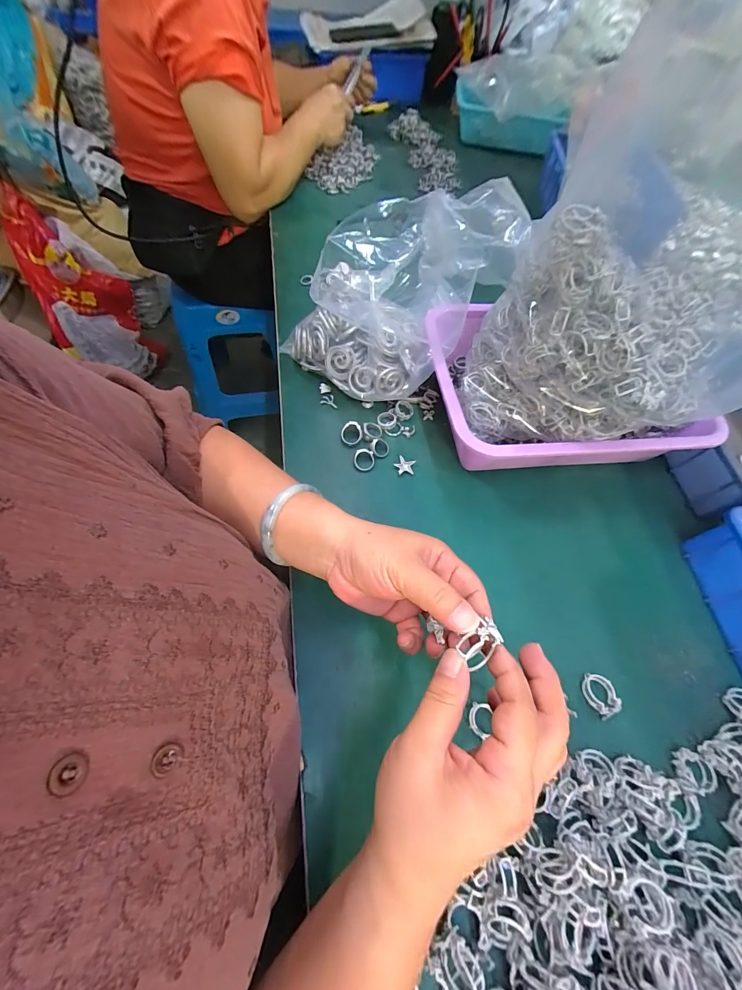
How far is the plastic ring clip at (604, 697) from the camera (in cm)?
30.7
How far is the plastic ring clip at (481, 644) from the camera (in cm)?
20.7
